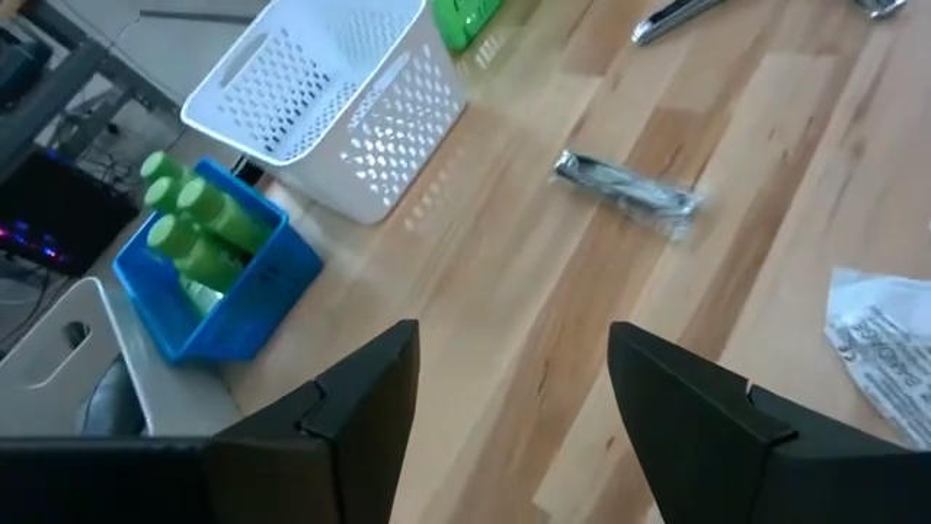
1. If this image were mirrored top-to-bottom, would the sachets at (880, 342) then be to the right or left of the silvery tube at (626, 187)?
right
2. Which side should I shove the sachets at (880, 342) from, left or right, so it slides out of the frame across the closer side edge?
left
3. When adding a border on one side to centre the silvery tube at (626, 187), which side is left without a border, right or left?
left
